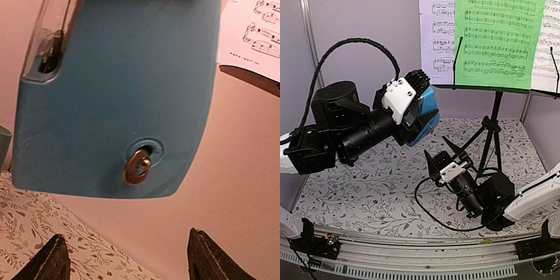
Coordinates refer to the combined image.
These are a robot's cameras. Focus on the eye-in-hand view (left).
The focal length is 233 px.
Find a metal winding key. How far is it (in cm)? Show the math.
Pixel: (138, 166)
Endpoints: (129, 184), (148, 147)
Size in pixels = sqrt((148 - 129)**2 + (184 - 147)**2) = 42 px
Actual size ~ 2.1 cm
Distance from the camera = focal length * actual size / size in pixels = 233 * 2.1 / 42 = 11.7 cm
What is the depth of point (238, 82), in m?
0.638
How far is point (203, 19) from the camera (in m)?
0.084
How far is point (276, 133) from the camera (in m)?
0.571
